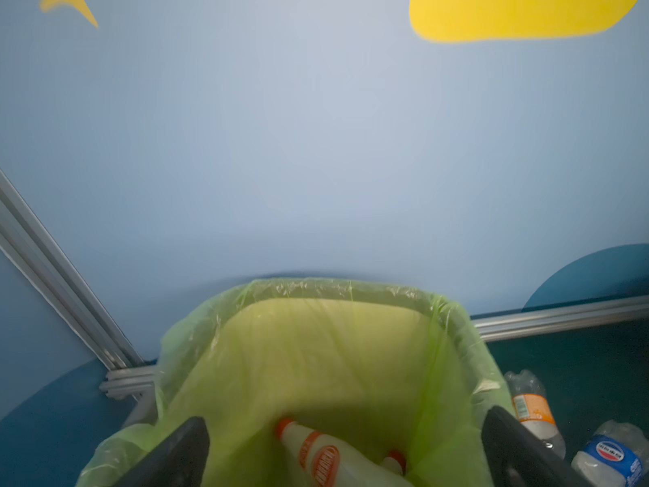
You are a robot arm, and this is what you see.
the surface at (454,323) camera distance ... 8.6 inches
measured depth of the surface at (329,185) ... 14.0 inches
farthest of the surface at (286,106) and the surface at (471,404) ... the surface at (286,106)
